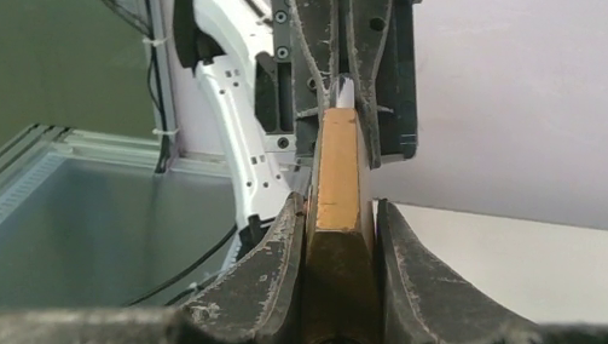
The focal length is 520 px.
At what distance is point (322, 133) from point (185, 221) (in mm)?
704

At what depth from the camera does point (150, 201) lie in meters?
0.835

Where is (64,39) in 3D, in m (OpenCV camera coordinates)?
(-0.503, -0.281, 1.137)

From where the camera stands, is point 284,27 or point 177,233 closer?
point 284,27

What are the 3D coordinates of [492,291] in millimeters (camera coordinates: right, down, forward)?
(258, 162, 696)

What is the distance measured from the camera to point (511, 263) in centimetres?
73.9

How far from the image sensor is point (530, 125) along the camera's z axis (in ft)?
2.612

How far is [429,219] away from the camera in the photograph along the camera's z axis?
81.8 centimetres

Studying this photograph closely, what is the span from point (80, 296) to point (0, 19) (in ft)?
2.577

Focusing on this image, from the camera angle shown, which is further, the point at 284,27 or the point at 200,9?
the point at 200,9

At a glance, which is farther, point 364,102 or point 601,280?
point 601,280

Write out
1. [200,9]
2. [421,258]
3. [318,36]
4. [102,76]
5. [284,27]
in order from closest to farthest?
[421,258] < [318,36] < [284,27] < [200,9] < [102,76]

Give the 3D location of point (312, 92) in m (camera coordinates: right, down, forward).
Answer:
(0.004, -0.038, 0.246)

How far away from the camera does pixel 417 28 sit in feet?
2.454

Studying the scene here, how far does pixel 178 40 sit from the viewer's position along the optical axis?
581 mm

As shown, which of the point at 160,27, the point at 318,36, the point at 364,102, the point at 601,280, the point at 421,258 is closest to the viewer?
the point at 421,258

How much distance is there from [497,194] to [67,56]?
95.0 cm

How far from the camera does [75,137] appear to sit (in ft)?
3.205

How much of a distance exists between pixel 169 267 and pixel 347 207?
65.8 centimetres

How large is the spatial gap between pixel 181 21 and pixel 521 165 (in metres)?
0.582

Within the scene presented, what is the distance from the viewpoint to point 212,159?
3.019ft

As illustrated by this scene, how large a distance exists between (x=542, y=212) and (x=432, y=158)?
222mm

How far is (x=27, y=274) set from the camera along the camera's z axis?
710 millimetres
